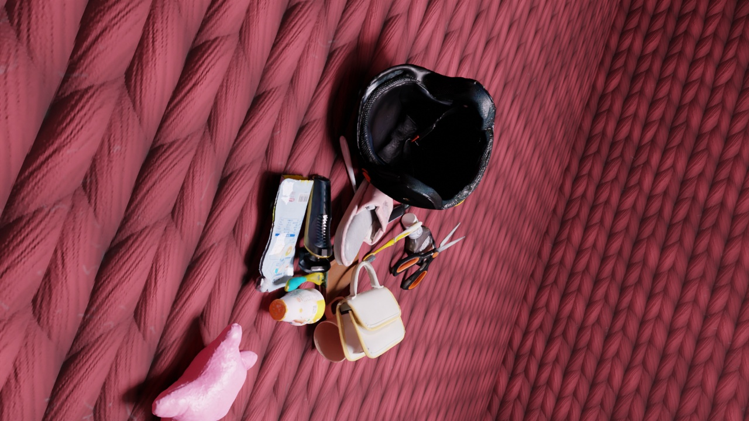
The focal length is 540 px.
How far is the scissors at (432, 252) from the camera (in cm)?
134.1
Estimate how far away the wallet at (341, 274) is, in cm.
104.7
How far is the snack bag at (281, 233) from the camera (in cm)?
85.2
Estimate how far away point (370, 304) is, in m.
1.01
